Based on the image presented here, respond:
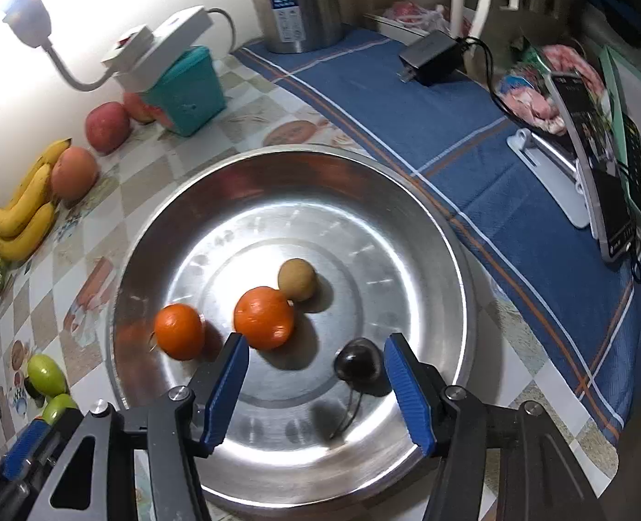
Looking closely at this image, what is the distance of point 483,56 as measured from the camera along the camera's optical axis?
255 millimetres

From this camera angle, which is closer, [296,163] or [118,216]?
[296,163]

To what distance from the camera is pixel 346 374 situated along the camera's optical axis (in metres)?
0.14

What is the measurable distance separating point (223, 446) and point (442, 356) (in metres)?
0.14

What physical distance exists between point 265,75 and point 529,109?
12.92 inches

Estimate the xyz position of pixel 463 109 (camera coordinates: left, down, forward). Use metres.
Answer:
(-0.154, -0.163, 0.245)

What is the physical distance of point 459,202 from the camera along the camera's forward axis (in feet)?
0.65

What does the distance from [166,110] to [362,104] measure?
208 millimetres

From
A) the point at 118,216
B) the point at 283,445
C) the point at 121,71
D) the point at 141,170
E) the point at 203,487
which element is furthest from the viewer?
the point at 141,170

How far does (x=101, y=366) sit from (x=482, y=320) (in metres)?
0.30

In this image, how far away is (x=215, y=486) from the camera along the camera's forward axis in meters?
0.11

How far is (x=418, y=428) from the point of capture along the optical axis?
69 millimetres

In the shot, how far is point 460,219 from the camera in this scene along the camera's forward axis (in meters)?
0.19

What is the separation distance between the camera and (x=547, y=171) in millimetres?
198

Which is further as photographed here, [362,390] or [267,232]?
[267,232]

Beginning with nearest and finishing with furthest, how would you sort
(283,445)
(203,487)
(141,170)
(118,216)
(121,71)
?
1. (203,487)
2. (283,445)
3. (121,71)
4. (118,216)
5. (141,170)

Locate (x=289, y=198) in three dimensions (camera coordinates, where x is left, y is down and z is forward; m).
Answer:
(0.024, -0.047, 0.211)

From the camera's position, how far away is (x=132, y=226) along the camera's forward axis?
0.23m

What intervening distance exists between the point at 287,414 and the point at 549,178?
0.30 m

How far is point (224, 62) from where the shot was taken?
0.36m

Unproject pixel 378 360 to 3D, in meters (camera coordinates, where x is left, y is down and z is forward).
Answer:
(-0.032, 0.055, 0.146)

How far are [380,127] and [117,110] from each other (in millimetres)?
350
